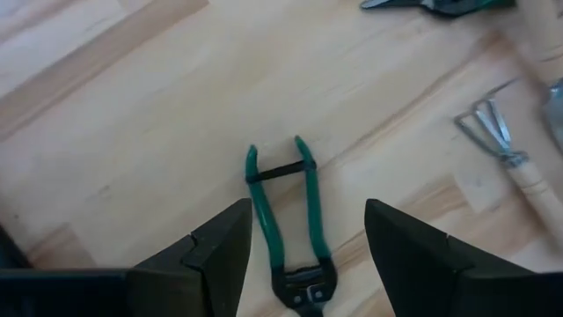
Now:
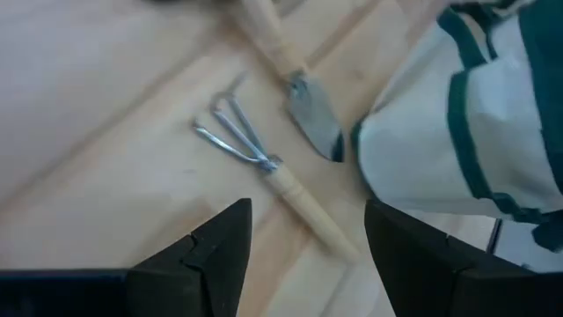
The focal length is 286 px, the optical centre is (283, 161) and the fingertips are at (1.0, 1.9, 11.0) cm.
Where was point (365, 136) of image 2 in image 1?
out of view
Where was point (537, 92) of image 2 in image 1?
out of view
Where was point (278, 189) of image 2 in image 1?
[517, 182]
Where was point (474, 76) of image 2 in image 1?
out of view
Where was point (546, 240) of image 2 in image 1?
out of view
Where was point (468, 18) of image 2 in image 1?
out of view
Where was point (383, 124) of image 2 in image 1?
out of view
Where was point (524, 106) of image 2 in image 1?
out of view
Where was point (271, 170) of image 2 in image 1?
[515, 164]
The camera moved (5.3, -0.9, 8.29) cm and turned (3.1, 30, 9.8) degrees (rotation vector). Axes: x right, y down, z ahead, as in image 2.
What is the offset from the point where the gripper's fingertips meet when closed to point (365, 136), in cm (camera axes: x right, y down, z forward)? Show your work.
Same point in image 1: out of view, so can't triangulate
Depth by eye: about 22.8 cm
Right of the camera = (x - centre x) * depth / focal length = (365 - 283) * 22.8 / 286 = 6.5 cm
Down from the camera = (y - centre y) * depth / focal length = (136 - 161) * 22.8 / 286 = -2.0 cm
Offset = (right, down, depth) - fingertips = (6.5, -2.0, 22.8) - (1.0, 1.9, 11.0) = (5.5, -3.9, 11.8) cm
Is that point where the fingertips would close? no
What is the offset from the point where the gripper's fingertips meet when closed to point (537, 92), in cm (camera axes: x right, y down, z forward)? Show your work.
Same point in image 1: out of view, so can't triangulate
Depth by eye: about 13.0 cm
Right of the camera: about 11.7 cm
Down from the camera: about -3.2 cm
Offset = (right, down, depth) - fingertips = (11.7, -3.2, 13.0) - (1.0, 1.9, 11.0) = (10.7, -5.1, 2.0) cm
Is that point where the fingertips would close? no
